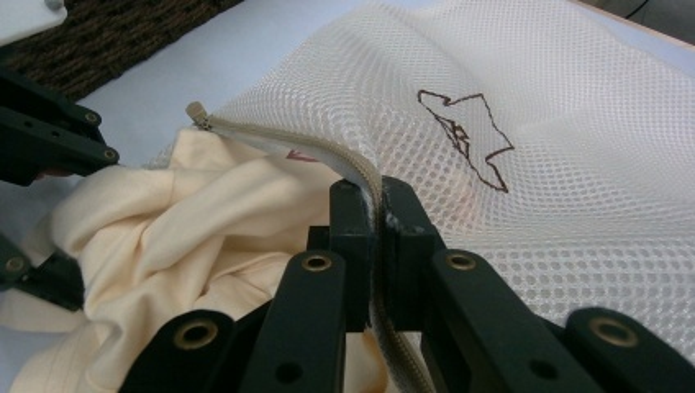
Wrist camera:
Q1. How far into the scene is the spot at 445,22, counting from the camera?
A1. 28.8 centimeters

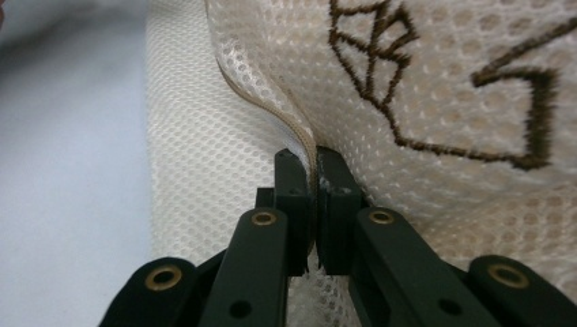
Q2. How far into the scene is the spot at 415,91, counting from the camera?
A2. 6.7 centimeters

